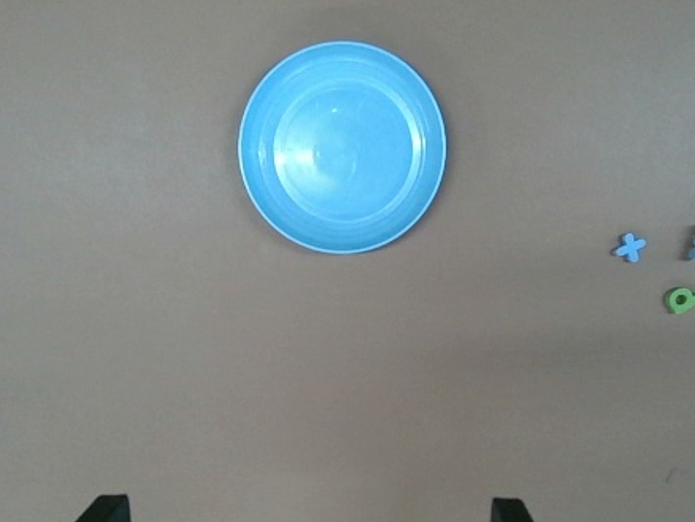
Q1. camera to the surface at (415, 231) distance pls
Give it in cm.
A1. It's 62.3 cm away.

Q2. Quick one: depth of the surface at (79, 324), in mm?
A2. Approximately 640 mm.

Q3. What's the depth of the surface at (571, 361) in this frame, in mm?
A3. Roughly 634 mm from the viewpoint.

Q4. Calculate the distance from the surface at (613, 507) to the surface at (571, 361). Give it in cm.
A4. Roughly 17.3 cm in a straight line.

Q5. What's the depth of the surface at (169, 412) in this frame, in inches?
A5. Depth: 25.5 in.

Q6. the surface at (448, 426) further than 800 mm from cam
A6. No

